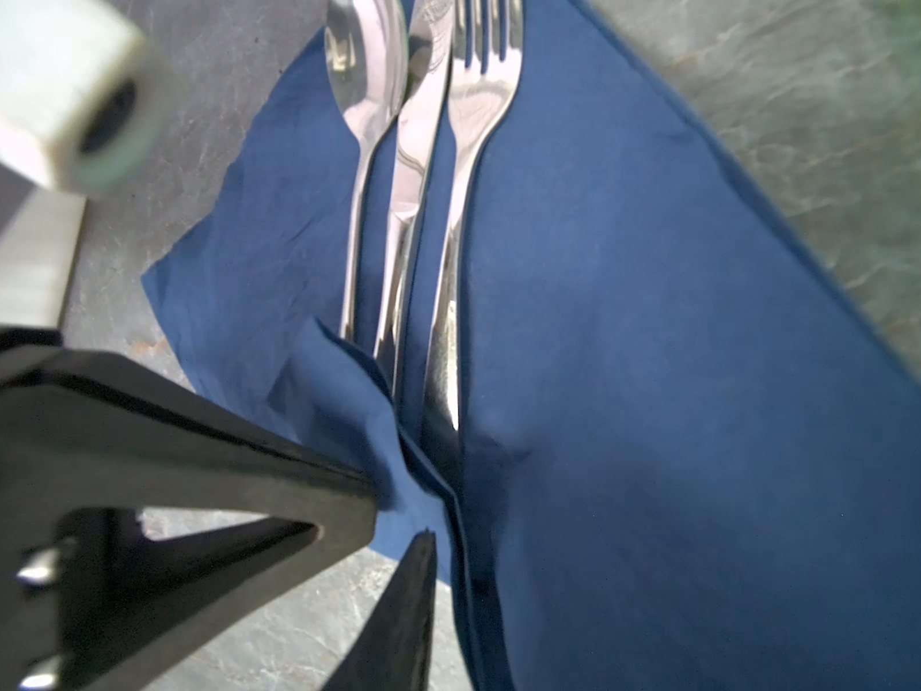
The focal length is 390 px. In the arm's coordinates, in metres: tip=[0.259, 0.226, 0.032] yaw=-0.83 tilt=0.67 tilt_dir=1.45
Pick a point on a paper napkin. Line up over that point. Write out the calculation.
Paper napkin: at (671, 360)
Spot straight below the gripper: (503, 527)
Offset right in the picture ~ 0.043 m
Offset up in the picture ~ 0.044 m
Picture right, in the arm's axes = (cos(yaw), sin(yaw)) = (cos(-0.83), sin(-0.83)) = (0.675, -0.738)
Picture up, in the arm's axes = (-sin(yaw), cos(yaw)) = (0.738, 0.675)
Move = offset right * picture right + offset up * picture up = 0.043 * (0.675, -0.738) + 0.044 * (0.738, 0.675) = (0.061, -0.002) m
New position = tip + move = (0.259, 0.226) + (0.061, -0.002) = (0.320, 0.224) m
Distance to move = sqrt(0.061**2 + (-0.002)**2) = 0.061 m
Lined up already (within 0.02 m)? 0.061 >= 0.02, so no
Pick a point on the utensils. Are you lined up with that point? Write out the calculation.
Utensils: at (421, 148)
Spot straight below the gripper: (503, 527)
Offset right in the picture ~ -0.027 m
Offset up in the picture ~ 0.105 m
Picture right, in the arm's axes = (cos(yaw), sin(yaw)) = (cos(-0.83), sin(-0.83)) = (0.675, -0.738)
Picture up, in the arm's axes = (-sin(yaw), cos(yaw)) = (0.738, 0.675)
Move = offset right * picture right + offset up * picture up = -0.027 * (0.675, -0.738) + 0.105 * (0.738, 0.675) = (0.059, 0.091) m
New position = tip + move = (0.259, 0.226) + (0.059, 0.091) = (0.318, 0.317) m
Distance to move = sqrt(0.059**2 + 0.091**2) = 0.108 m
Lined up (within 0.02 m)? 0.108 >= 0.02, so no
